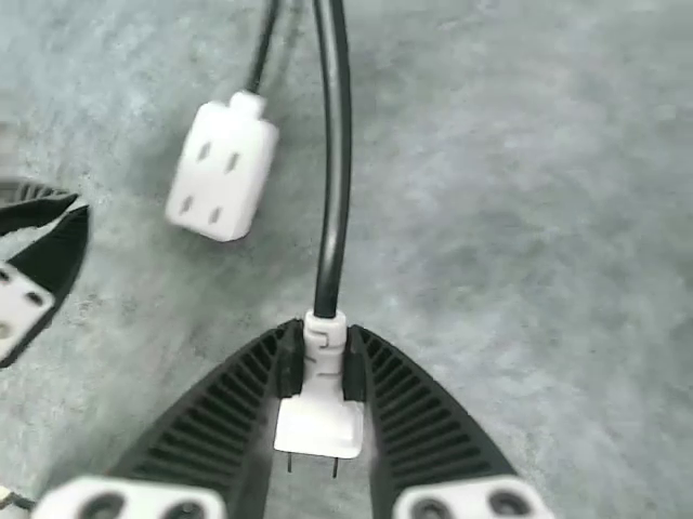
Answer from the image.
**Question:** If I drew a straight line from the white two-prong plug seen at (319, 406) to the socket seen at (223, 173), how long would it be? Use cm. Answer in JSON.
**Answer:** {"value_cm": 10.5}

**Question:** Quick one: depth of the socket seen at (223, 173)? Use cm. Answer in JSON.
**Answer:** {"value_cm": 19.1}

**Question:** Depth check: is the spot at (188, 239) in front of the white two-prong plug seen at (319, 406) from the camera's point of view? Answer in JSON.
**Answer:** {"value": false}

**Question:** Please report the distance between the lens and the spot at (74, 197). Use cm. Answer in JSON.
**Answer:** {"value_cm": 18.3}

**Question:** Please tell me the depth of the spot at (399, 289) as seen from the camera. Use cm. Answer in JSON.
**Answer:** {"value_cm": 20.8}

